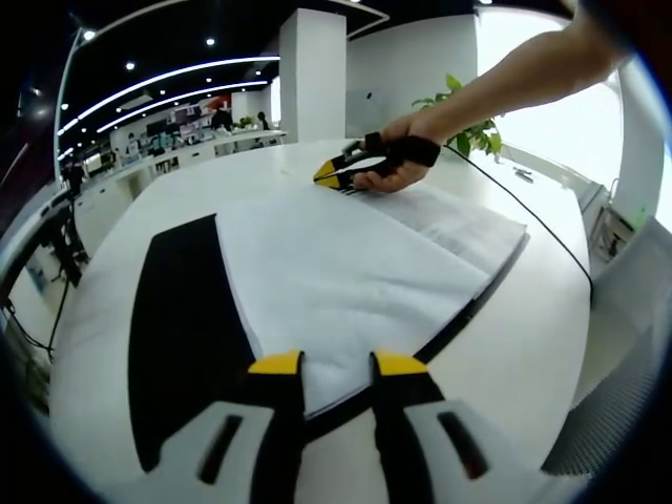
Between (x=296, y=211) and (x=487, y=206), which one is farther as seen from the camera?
(x=487, y=206)

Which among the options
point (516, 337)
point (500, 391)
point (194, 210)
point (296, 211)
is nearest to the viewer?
point (500, 391)

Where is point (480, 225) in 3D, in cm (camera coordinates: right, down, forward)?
(18.6, -3.5, 24.4)

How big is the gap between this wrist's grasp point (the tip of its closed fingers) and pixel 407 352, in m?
0.04

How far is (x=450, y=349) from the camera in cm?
12.3

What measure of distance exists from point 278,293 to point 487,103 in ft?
1.05

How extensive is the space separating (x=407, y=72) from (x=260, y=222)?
3.25 m

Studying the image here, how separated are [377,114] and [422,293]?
3.48 m

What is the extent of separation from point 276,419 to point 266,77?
24.602 ft

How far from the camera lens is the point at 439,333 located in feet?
0.44

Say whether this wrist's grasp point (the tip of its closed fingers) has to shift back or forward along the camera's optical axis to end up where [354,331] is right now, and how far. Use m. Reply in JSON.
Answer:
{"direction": "forward", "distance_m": 0.020}

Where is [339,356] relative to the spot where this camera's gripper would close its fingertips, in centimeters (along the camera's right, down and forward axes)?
(-0.2, 0.4, 0.6)

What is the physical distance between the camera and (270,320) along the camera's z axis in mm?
143

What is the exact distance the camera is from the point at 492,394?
9.0 centimetres

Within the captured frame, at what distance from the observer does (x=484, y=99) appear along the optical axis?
0.18m

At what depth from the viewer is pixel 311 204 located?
11.76 inches

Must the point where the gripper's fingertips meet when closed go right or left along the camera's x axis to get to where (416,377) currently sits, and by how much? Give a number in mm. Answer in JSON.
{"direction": "right", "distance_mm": 31}

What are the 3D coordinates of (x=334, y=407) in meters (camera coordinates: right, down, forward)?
(-0.002, 0.083, 0.096)

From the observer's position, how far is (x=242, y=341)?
0.423 ft

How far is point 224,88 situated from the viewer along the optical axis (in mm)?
4522

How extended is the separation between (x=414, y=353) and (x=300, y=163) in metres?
0.55

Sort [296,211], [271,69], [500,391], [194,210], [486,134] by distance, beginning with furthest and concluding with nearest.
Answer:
[271,69], [486,134], [194,210], [296,211], [500,391]

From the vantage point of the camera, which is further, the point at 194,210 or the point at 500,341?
the point at 194,210

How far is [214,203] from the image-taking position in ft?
1.11

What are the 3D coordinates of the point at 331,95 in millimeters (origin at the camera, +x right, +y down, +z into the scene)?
(-87, -2089, 2408)

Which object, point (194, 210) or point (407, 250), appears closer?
point (407, 250)

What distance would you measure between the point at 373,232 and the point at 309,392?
0.555 feet
